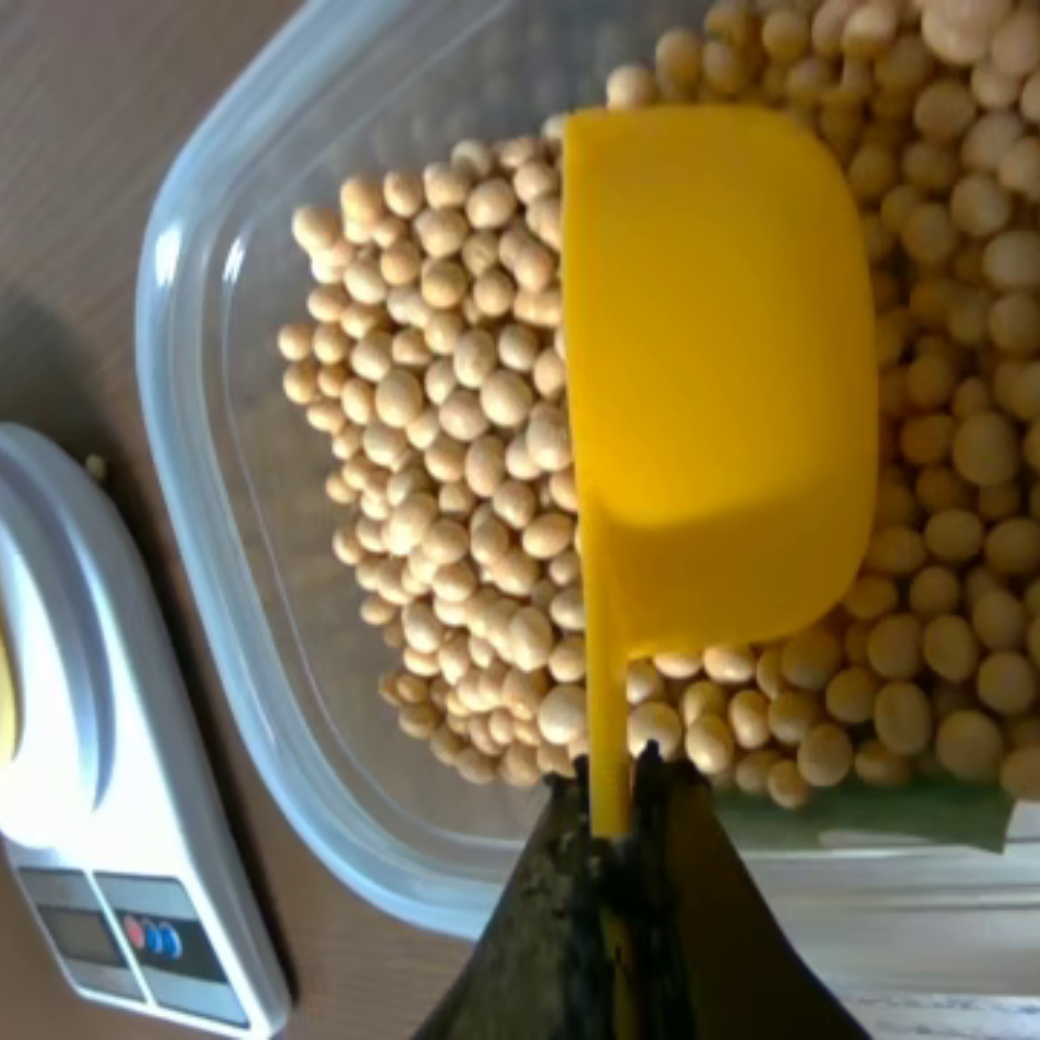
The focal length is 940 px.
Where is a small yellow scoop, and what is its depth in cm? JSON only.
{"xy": [715, 255], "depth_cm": 9.2}
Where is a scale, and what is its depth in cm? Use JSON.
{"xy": [99, 804], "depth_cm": 30.6}
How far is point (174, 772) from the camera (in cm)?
28.7
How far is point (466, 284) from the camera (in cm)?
12.9
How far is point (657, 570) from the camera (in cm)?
9.4
